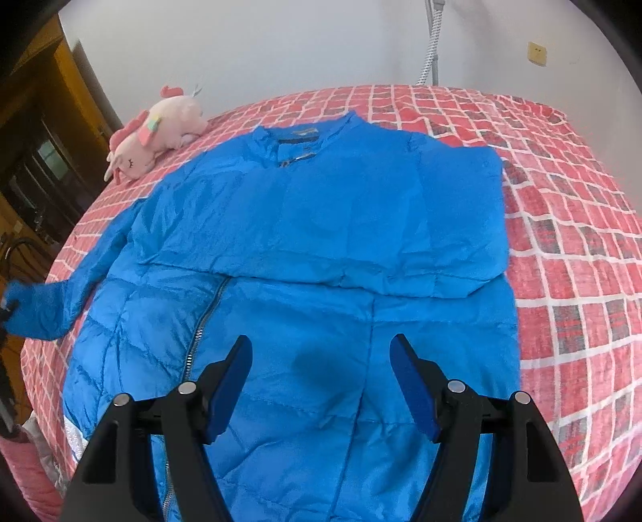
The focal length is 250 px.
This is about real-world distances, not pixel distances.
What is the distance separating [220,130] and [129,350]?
0.53m

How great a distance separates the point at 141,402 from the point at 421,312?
15.8cm

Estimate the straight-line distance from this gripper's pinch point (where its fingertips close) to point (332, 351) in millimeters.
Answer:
19

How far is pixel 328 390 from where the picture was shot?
0.429 ft

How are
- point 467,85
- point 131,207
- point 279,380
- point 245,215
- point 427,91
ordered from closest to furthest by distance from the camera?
point 279,380 < point 245,215 < point 131,207 < point 427,91 < point 467,85

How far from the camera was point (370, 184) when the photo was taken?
0.23 meters

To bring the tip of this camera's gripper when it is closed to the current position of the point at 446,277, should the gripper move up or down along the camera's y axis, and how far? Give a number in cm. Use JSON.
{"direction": "up", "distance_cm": 3.4}

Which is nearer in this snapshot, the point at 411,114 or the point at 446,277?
the point at 446,277

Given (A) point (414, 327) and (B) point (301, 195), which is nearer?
(A) point (414, 327)

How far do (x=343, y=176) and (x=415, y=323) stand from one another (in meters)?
0.17

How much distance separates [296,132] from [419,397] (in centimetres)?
38.5

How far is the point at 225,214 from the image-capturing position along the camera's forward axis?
24.5 cm

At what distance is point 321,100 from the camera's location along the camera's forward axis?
45.7cm

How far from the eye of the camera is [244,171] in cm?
29.6

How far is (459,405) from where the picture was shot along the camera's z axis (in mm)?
61

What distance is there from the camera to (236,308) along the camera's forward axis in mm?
178

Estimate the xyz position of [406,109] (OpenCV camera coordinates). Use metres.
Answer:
(0.154, -0.298, 0.355)

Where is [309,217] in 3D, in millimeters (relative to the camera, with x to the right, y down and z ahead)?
(-11, -51, 221)

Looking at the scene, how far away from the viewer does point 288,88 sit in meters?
0.84

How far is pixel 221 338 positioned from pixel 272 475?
0.10 m

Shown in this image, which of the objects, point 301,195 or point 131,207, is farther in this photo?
point 131,207

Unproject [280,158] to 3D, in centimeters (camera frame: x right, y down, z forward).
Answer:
(-5.4, -15.2, 29.8)

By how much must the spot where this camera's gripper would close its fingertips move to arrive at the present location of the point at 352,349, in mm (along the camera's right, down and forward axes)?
(17, 9, 14)

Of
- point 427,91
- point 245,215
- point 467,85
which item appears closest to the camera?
point 245,215

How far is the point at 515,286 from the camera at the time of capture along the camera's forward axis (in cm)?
15.9

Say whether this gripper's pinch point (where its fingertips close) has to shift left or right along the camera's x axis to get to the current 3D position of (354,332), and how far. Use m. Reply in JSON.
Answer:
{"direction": "right", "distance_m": 0.020}

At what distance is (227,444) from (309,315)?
0.10 meters
